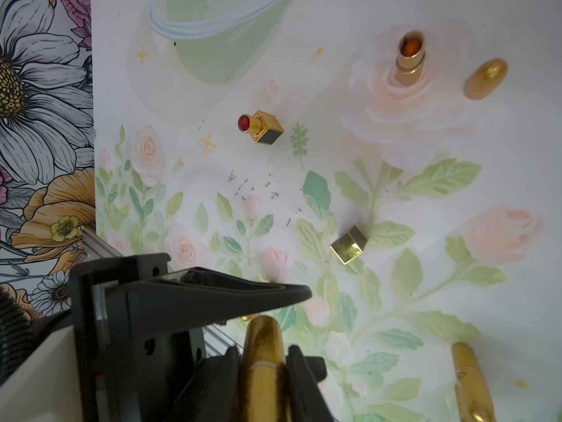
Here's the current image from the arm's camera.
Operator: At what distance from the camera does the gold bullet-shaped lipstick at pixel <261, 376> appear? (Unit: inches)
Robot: 3.1 in, roughly.
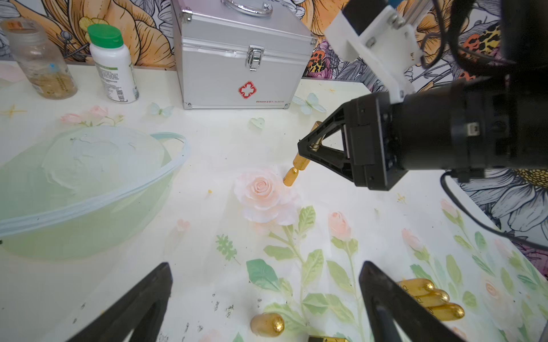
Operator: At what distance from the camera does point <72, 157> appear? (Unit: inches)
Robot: 10.8 in, roughly.
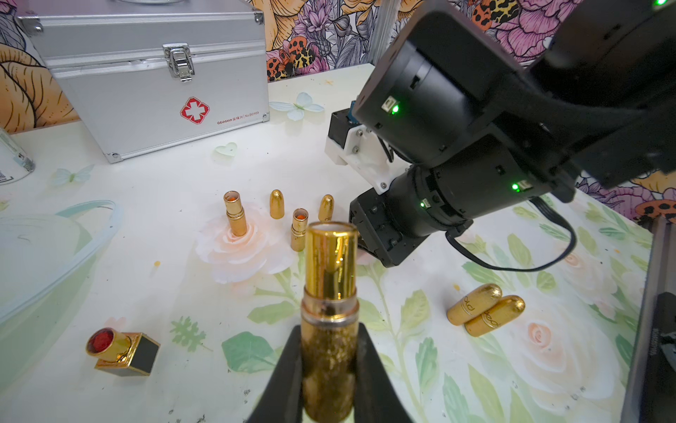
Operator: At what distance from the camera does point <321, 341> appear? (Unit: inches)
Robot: 2.7 in, roughly.
